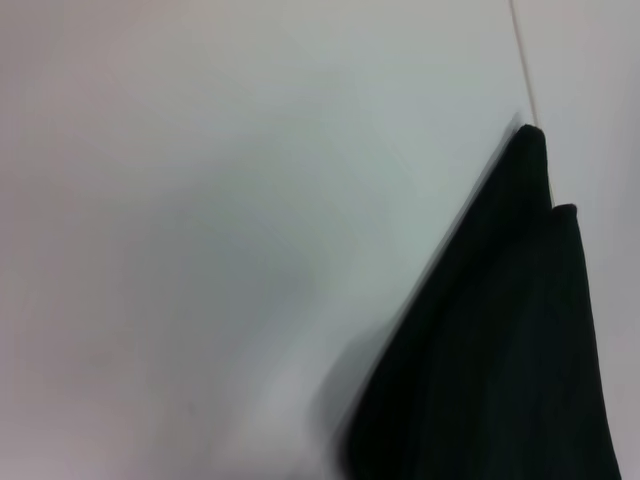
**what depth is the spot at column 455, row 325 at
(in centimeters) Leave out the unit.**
24.4

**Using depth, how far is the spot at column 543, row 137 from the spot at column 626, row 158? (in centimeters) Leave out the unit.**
23.7

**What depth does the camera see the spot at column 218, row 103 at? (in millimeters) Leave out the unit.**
153

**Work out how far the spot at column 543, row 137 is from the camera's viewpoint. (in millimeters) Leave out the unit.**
314

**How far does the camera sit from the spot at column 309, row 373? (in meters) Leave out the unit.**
0.181

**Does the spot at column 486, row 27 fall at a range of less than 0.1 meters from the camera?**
no

